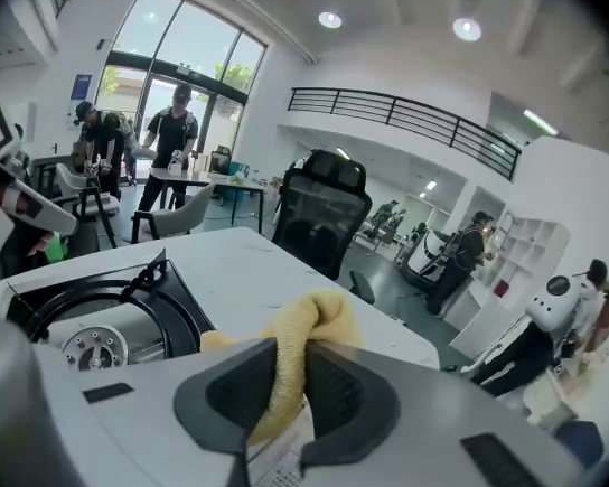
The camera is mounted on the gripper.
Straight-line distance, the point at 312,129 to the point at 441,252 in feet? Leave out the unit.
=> 13.9
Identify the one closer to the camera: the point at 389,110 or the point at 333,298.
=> point at 333,298
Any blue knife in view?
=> no
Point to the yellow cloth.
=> 297,333
